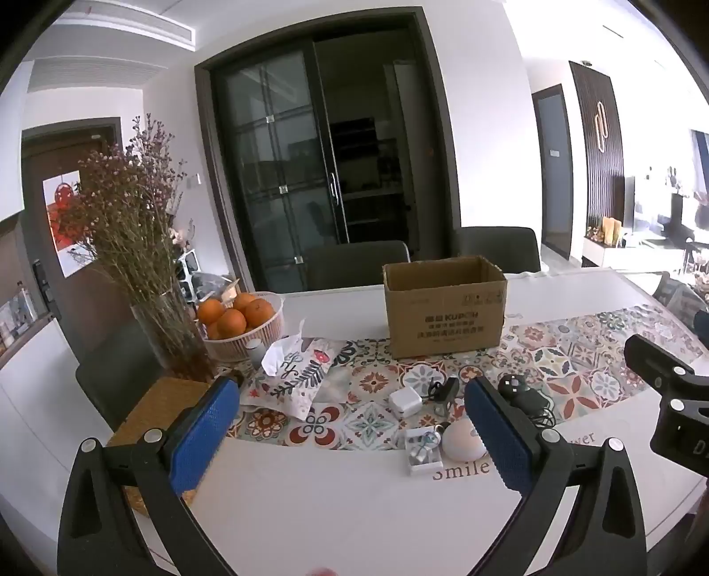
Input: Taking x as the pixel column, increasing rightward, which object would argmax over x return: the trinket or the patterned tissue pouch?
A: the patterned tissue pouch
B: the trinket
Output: B
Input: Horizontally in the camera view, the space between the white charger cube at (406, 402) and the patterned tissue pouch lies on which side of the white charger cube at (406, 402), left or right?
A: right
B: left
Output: B
